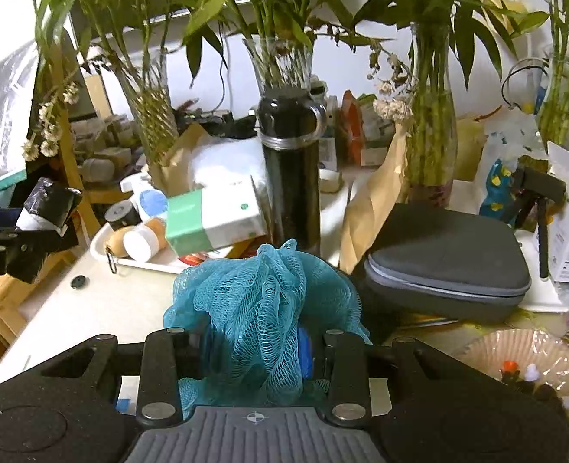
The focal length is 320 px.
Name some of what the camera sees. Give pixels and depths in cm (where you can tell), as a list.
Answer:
- tall black flask (292, 173): 35.6 cm
- grey zip case (446, 260): 33.5 cm
- tissue pack (216, 217): 42.1 cm
- teal mesh bath sponge (264, 290)
- white tray (156, 262): 47.4 cm
- bowl (526, 359)

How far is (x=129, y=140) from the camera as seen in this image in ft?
3.424

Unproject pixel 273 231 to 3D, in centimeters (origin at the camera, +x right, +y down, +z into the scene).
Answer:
(-1.4, -0.1, 43.1)

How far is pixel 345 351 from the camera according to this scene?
8.4 centimetres

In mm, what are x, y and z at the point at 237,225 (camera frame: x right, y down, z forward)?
(-62, -8, 426)

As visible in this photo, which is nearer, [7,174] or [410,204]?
[410,204]

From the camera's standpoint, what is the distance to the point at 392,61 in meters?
0.305

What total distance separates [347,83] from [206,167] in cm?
55.8

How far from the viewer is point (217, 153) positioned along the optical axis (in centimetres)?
57.3

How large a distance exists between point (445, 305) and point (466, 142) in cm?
42.1

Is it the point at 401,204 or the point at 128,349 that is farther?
the point at 401,204

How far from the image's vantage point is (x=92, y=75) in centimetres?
106.3

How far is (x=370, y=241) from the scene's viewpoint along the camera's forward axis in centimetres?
35.4

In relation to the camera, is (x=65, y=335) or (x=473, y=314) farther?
(x=65, y=335)

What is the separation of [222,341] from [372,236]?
0.916 ft

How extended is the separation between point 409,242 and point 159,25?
1.633ft

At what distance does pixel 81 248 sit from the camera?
0.727 meters

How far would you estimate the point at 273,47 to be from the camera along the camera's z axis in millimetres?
379
